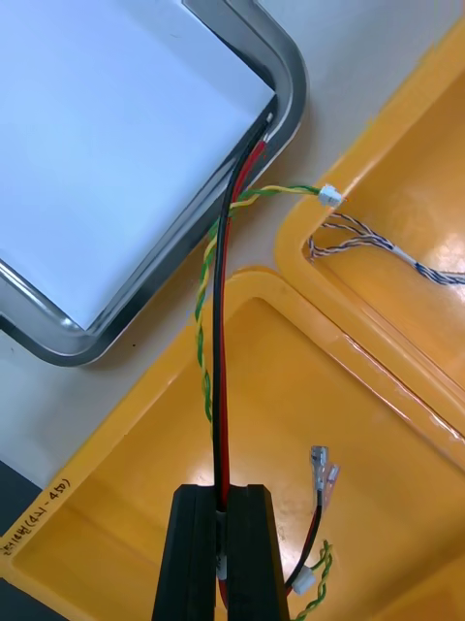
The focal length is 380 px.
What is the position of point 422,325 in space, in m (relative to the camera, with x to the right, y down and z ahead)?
(0.144, 0.011, 0.276)

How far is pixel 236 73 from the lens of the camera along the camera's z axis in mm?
234

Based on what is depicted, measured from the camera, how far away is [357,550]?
33.9 cm

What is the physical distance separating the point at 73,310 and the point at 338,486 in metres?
0.26

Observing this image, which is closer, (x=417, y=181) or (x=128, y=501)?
(x=417, y=181)

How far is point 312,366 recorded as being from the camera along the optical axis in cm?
29.0

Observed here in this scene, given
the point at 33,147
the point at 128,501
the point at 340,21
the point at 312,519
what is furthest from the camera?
the point at 128,501

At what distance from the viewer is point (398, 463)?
310 millimetres

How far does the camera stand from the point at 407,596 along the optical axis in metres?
0.35

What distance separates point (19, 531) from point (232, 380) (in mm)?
187

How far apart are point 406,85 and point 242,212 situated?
0.393 feet

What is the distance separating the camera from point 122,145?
253 millimetres

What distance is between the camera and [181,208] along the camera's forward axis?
26.3 centimetres

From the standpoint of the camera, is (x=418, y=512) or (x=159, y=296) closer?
(x=159, y=296)

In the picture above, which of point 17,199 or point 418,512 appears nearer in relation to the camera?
point 17,199

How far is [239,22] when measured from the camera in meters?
0.21

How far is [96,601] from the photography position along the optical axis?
1.011ft

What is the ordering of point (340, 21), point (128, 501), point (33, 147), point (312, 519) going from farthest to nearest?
1. point (128, 501)
2. point (312, 519)
3. point (33, 147)
4. point (340, 21)

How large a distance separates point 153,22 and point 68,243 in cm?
15.1

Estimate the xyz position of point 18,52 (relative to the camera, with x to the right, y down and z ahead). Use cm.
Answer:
(-13.1, -16.4, 24.1)

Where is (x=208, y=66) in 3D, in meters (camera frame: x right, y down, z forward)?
(-0.010, -0.151, 0.235)

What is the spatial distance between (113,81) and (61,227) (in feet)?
0.34

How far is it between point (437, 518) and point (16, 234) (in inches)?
16.14
